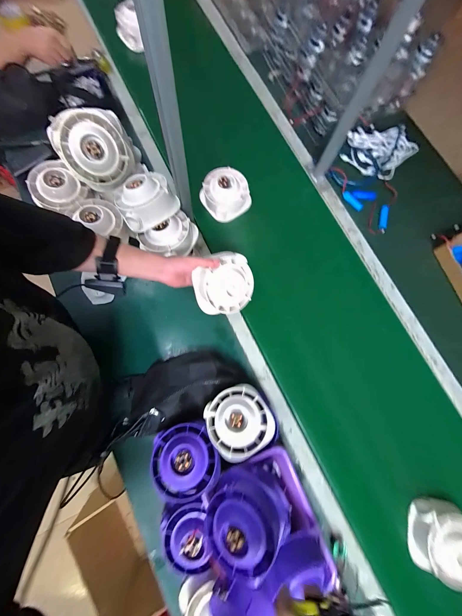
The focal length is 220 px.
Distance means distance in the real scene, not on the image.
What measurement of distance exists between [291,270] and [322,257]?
0.116 meters

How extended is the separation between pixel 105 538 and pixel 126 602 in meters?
0.328

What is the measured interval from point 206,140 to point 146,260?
71.8 centimetres

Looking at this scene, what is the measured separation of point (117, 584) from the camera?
0.770 m

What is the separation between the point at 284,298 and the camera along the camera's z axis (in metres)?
0.870

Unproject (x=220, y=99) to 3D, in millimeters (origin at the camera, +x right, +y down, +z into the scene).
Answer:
(-45, -779, 854)

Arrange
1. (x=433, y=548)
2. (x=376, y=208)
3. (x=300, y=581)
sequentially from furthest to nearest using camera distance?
(x=376, y=208) → (x=433, y=548) → (x=300, y=581)

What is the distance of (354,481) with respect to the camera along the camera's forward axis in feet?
1.848

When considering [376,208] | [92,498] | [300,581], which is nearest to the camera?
[300,581]

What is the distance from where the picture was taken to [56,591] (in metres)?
1.014

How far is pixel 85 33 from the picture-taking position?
0.815 meters

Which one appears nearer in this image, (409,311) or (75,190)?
(75,190)

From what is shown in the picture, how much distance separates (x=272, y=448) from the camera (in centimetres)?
47.7

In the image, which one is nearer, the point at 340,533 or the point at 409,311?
the point at 340,533

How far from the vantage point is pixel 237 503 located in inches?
14.49

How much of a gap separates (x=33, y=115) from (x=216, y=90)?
2.024ft

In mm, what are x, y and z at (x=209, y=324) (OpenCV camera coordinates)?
(-62, 49, 611)

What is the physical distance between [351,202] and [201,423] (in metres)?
0.750

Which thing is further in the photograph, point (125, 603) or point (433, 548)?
point (125, 603)

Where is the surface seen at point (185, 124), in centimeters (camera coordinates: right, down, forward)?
(-18.3, -72.3, 89.1)

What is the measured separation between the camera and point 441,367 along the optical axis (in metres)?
0.587

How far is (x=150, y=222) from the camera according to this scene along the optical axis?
0.506 metres

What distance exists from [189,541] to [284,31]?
4.427ft
